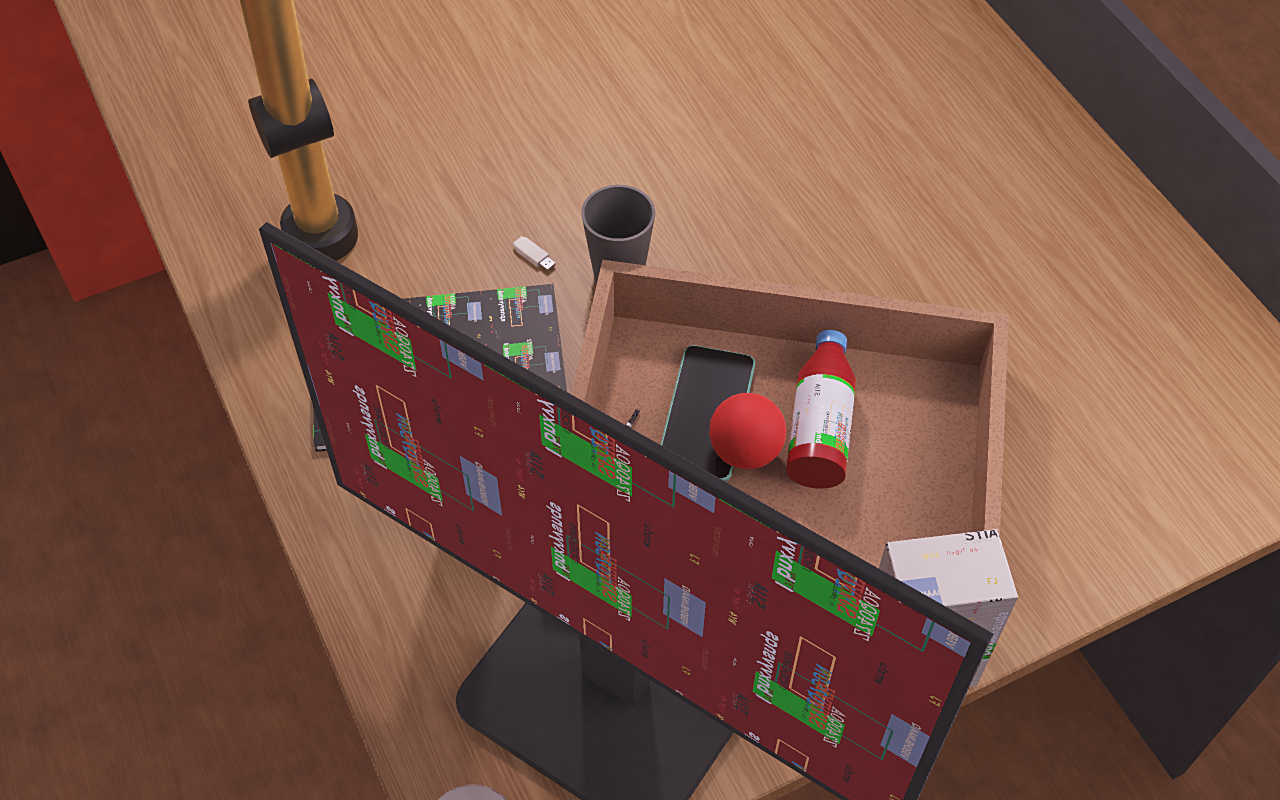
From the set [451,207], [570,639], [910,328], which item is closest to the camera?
[570,639]

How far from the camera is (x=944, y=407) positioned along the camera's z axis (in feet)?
4.95

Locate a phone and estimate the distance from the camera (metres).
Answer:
[700,402], 1.499 metres

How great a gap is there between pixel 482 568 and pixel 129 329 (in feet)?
4.98

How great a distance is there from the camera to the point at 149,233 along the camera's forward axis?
2557mm

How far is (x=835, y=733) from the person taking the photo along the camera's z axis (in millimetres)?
1087

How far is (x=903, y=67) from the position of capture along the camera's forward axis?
5.829ft

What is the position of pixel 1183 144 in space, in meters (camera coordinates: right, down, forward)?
(0.570, -0.268, 1.605)

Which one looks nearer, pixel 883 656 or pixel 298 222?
pixel 883 656

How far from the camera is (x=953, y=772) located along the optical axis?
84.57 inches

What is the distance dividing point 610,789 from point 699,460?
1.094ft

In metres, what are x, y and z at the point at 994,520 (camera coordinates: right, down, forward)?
(0.314, 0.107, 1.354)

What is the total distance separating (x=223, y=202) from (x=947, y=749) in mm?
1245

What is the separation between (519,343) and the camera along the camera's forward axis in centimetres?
153.9

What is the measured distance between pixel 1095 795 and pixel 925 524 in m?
0.90

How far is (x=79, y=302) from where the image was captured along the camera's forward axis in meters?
2.60

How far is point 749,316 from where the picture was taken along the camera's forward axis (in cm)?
153.1

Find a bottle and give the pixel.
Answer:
(822, 415)

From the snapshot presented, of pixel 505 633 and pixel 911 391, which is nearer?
pixel 505 633
